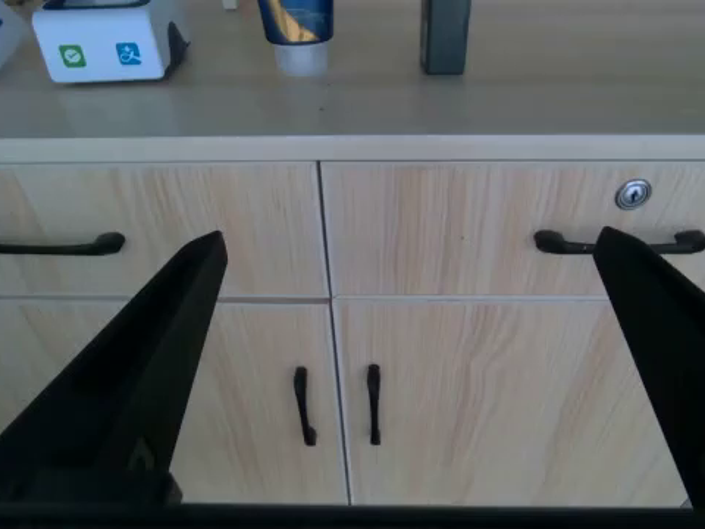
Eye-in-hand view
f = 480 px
- pixel (x=569, y=351) distance from viewpoint: 41 cm
- the drawers at (x=500, y=213) distance from viewpoint: 30 cm
- pixel (x=378, y=324) distance from viewpoint: 38 cm
- pixel (x=273, y=413) distance from viewpoint: 47 cm
- pixel (x=379, y=422) distance from viewpoint: 48 cm
- pixel (x=58, y=437) distance from viewpoint: 7 cm
- Euclidean distance the drawers at (x=500, y=213) to pixel (x=458, y=234): 3 cm
- pixel (x=263, y=265) z distance from camera: 33 cm
